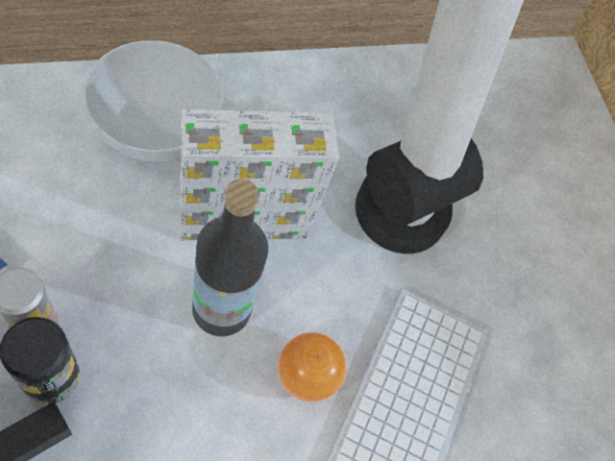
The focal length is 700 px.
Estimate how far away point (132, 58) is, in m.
0.980
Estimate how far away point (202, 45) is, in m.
1.921
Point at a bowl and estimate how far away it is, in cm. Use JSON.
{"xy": [148, 97], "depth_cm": 101.4}
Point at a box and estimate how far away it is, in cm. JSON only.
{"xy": [261, 157], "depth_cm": 76.3}
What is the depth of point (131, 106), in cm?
100.3
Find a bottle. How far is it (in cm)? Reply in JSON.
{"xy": [229, 263], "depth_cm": 70.2}
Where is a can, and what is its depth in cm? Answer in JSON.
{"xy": [24, 297], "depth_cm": 72.5}
